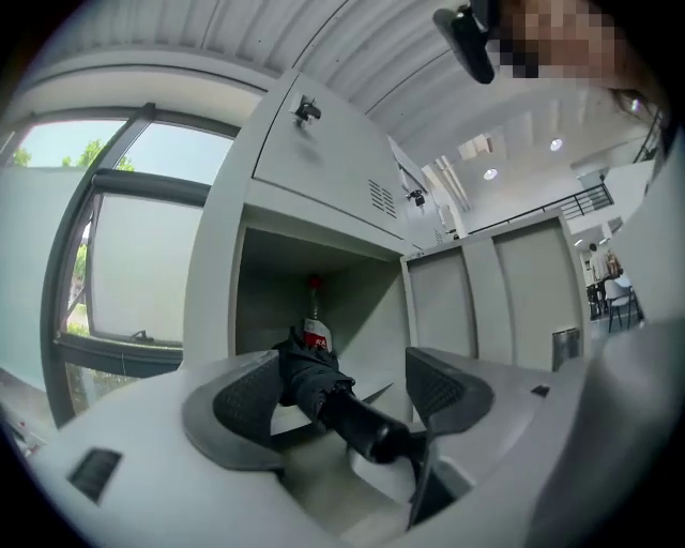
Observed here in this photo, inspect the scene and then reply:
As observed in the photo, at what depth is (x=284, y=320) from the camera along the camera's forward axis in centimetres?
49.2

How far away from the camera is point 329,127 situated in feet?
0.751

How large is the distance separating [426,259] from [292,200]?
0.730 ft

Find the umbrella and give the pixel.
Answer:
(307, 377)

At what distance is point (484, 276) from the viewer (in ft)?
0.581

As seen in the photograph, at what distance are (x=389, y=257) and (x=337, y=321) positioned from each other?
24.0 cm

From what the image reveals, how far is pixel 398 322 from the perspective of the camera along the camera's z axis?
282mm

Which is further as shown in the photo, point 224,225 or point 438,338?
point 438,338

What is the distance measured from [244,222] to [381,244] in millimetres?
181

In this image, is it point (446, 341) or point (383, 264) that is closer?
point (446, 341)

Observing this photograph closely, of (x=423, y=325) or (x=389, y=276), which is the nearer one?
(x=423, y=325)

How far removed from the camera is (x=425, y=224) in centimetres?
39.1

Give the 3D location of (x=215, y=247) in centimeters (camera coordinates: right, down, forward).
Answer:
(-9.3, -1.9, 10.0)

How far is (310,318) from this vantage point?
426 millimetres

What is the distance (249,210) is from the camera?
129 millimetres

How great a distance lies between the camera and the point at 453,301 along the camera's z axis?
8.41 inches

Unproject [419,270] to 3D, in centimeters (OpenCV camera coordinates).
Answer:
(13.1, -0.6, 26.2)

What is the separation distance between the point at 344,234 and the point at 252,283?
398mm
